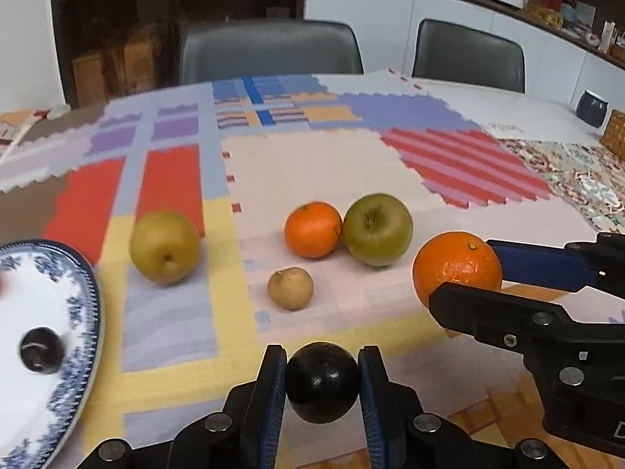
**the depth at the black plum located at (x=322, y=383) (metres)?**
I'd say 0.110 m.

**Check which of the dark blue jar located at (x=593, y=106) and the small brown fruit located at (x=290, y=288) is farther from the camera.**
The dark blue jar is further.

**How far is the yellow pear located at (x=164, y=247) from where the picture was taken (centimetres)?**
The yellow pear located at (x=164, y=247) sits about 20.3 cm away.

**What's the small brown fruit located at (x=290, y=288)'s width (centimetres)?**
I'd put it at 2.9 cm.

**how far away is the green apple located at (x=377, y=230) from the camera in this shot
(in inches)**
It's about 9.0 in away.

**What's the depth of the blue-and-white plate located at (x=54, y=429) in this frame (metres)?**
About 0.134 m from the camera.

